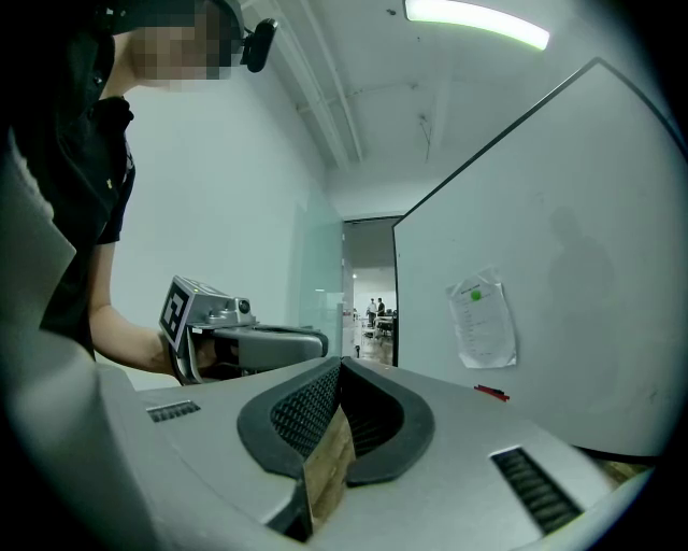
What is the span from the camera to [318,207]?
5.219ft

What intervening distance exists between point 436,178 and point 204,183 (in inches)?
100.13

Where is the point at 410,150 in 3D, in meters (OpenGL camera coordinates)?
(1.021, 1.924, -2.066)

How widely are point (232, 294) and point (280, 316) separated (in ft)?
1.42

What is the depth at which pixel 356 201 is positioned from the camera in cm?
208.9

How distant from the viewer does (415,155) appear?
204.6 centimetres

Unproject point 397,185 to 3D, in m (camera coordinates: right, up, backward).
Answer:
(0.723, 1.208, -2.009)

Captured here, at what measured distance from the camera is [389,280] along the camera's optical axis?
2.83 m

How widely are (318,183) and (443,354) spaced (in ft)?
7.45

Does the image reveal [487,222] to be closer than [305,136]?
Yes

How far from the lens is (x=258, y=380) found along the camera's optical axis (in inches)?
2.58

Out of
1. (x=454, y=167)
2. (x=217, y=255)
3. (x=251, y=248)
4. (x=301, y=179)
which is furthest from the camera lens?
(x=454, y=167)

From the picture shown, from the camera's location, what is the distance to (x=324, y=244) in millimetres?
1653

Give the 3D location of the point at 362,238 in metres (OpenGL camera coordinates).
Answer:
(0.319, 0.617, -2.772)

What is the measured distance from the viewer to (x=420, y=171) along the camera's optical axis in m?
1.97

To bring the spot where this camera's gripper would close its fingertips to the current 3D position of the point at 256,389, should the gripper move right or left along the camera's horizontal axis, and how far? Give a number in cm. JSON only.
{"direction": "left", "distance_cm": 3.2}

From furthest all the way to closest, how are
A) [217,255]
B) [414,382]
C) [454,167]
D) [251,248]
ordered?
[454,167]
[251,248]
[217,255]
[414,382]

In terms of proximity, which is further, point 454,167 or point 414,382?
point 454,167

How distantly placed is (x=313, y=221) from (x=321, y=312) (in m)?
0.87

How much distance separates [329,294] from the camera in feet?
5.44

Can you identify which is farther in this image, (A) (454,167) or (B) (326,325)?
(A) (454,167)

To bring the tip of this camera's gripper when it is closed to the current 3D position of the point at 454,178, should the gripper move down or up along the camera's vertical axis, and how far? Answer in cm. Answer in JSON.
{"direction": "up", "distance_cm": 42.8}

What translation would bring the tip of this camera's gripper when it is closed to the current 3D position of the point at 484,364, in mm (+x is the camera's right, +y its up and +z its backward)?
(419, -214, -247)

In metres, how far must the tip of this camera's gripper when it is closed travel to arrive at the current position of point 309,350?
0.02

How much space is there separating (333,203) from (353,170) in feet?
2.16

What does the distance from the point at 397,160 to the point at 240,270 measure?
250.6cm

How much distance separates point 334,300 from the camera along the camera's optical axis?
1.74 meters
